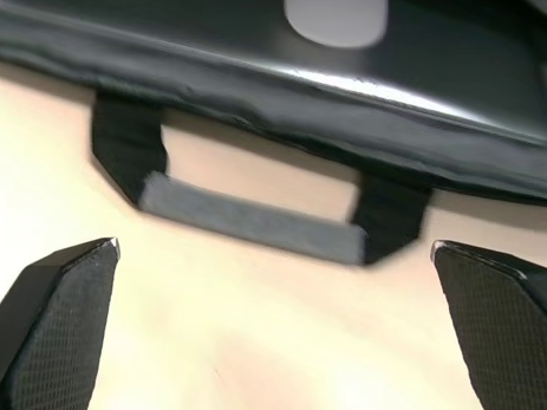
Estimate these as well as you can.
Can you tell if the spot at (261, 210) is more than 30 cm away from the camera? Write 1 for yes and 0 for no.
0

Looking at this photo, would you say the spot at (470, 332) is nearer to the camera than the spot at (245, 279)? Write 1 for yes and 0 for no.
1

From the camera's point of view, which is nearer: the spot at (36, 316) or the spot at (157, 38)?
The spot at (36, 316).

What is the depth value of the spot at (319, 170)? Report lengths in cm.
21 cm.

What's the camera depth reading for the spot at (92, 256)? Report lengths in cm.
8 cm.

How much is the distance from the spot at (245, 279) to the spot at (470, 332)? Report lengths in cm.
9 cm.

